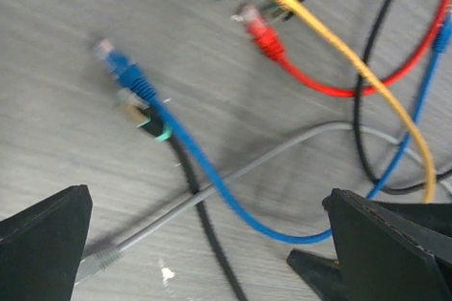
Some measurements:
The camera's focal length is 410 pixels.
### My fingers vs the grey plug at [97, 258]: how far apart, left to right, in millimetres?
left 73 mm

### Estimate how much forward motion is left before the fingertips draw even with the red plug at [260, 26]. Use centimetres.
16.0 cm

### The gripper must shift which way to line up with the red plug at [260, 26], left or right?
right

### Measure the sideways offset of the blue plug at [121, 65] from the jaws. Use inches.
left 2.0 in

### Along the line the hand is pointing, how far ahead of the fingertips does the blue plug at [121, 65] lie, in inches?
4.2 in

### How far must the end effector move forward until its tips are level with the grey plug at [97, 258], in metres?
0.032 m

